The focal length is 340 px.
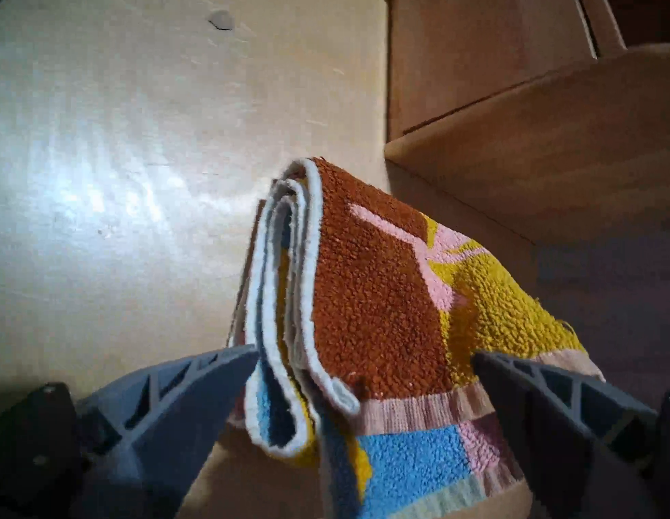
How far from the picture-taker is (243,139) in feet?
0.573

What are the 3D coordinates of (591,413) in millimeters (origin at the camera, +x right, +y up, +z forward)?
(58, -36, 64)

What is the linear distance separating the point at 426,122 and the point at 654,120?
0.152 meters

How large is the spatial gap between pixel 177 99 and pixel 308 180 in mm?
75

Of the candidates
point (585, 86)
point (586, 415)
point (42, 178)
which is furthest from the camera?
point (585, 86)

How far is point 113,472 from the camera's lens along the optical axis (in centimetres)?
5.4

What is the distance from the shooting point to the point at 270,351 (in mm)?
141

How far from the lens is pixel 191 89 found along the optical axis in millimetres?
158

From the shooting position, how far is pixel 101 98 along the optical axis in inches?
5.17

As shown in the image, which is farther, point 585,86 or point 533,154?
point 533,154

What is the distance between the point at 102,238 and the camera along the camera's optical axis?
0.428ft

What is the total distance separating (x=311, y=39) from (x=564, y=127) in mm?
176

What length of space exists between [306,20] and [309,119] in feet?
0.236

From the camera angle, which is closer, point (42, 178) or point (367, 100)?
point (42, 178)

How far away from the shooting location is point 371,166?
9.37 inches

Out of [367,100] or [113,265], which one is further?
[367,100]

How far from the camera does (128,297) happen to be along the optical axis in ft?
0.443

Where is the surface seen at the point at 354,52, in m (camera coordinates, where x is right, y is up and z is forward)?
(0.013, 0.154, 0.234)

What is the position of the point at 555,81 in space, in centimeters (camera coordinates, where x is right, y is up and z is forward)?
(11.9, 9.8, 15.7)

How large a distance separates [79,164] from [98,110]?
0.025 metres

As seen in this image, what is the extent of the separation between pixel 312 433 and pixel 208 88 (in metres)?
0.169

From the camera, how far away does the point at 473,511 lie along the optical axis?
11.88 inches

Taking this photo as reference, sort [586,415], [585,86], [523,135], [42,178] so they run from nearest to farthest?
[586,415] < [42,178] < [585,86] < [523,135]
